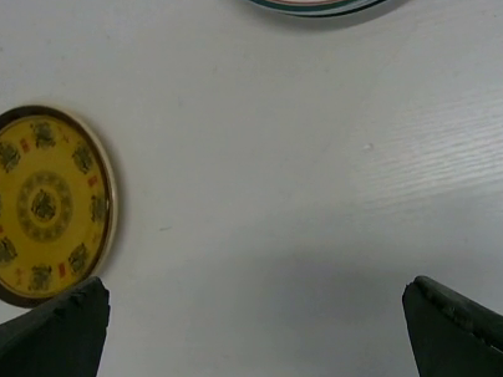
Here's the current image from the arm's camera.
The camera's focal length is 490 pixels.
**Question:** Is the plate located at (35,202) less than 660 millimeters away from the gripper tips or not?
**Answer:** Yes.

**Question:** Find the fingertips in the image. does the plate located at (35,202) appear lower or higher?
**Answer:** Higher.

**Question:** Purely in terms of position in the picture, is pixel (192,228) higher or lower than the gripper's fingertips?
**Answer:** Higher.

